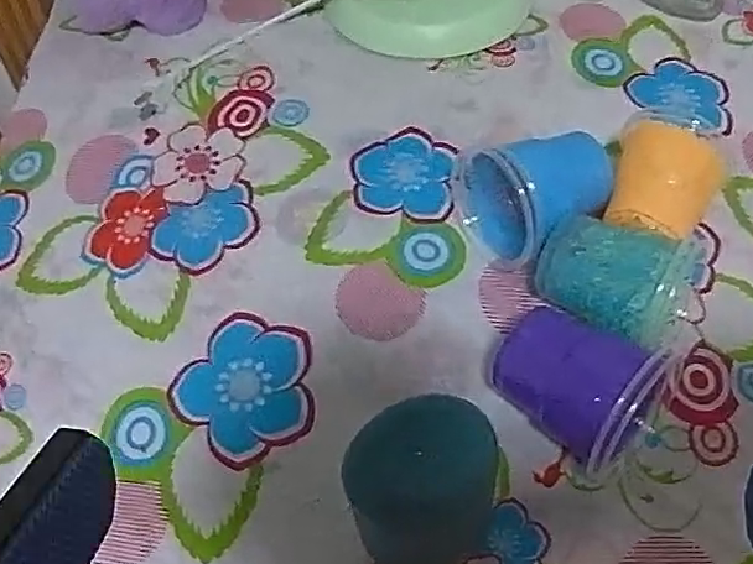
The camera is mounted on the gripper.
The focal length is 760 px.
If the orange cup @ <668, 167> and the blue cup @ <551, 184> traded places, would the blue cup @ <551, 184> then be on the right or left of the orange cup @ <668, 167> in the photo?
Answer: Right
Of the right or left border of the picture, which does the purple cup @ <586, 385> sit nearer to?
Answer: Right
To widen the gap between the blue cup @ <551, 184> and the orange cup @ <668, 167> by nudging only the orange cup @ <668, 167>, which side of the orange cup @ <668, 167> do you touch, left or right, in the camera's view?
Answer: Left
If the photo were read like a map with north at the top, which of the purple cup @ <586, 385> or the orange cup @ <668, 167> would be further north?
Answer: The orange cup
